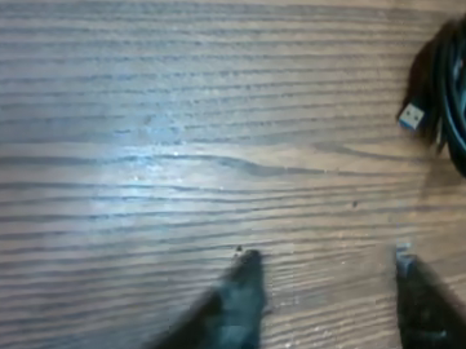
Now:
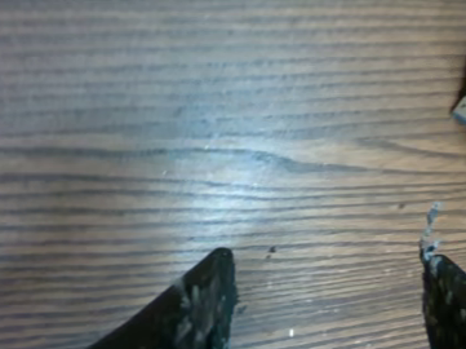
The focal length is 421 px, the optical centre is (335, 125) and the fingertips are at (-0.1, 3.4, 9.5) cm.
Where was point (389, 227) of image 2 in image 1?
[344, 224]
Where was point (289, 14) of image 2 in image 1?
[252, 27]
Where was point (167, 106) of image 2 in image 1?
[137, 114]
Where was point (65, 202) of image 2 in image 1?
[37, 209]
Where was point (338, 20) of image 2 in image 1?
[297, 33]
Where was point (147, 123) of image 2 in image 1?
[118, 131]
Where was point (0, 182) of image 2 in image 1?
out of view
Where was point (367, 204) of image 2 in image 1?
[324, 204]
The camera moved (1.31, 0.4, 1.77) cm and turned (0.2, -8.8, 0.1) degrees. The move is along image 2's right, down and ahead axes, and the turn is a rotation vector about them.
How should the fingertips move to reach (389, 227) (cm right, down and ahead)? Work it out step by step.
Same point in image 1: (344, 224)
Lens distortion: small
With the camera's turn undone = (344, 224) rotated by (-0.2, 8.8, -0.1) degrees = (410, 227)
Parallax in x = 410 - 389 = 21 px
Pixels from centre = 410 - 335 = 75 px
Depth = (focal length × move right - pixels from centre × move ahead) / parallax = (421 × 1.31 - 75 × 1.77) / 21 = (551.51 - 132.75) / 21 = 418.76 / 21 = 19.9 cm
Right of the camera = (x - centre x) × depth / focal length = (389 - 335) × 19.9 / 421 = 2.6 cm
Down from the camera = (y - centre y) × depth / focal length = (227 - 125) × 19.9 / 421 = 4.8 cm
From the fingertips = (right, down, depth) - fingertips = (2.6, 4.8, 19.9) - (-0.1, 3.4, 9.5) = (2.7, 1.4, 10.4) cm
Between the fingers? no
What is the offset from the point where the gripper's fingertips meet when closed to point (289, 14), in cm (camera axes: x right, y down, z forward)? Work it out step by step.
Same point in image 1: (252, 27)
Lens distortion: small
With the camera's turn undone = (252, 27) rotated by (-0.2, 8.8, -0.1) degrees = (318, 30)
Parallax in x = 318 - 289 = 29 px
Pixels from centre = 318 - 335 = -17 px
Depth = (focal length × move right - pixels from centre × move ahead) / parallax = (421 × 1.31 - (-17) × 1.77) / 29 = (551.51 - (-30.09)) / 29 = 581.6 / 29 = 20.1 cm
Right of the camera = (x - centre x) × depth / focal length = (289 - 335) × 20.1 / 421 = -2.2 cm
Down from the camera = (y - centre y) × depth / focal length = (14 - 125) × 20.1 / 421 = -5.3 cm
From the fingertips = (right, down, depth) - fingertips = (-2.2, -5.3, 20.1) - (-0.1, 3.4, 9.5) = (-2.1, -8.7, 10.6) cm
Between the fingers? no
